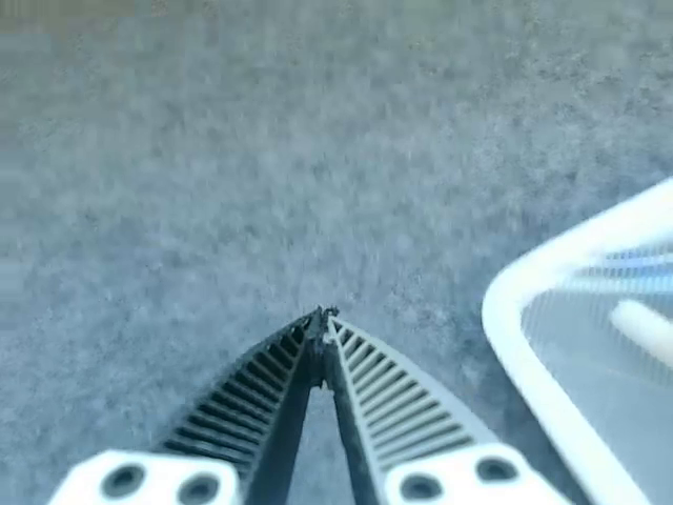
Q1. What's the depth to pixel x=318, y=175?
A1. Estimated at 0.216 m.

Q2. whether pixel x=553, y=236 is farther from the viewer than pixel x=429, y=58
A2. no

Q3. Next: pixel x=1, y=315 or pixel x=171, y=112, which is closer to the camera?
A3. Pixel x=1, y=315, it seems.

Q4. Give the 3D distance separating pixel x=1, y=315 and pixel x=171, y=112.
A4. 0.128 m or so.

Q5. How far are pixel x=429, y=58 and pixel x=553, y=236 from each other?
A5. That's roughly 0.116 m.

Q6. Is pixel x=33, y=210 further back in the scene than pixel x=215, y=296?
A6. yes

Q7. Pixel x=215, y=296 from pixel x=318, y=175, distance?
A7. ~0.071 m

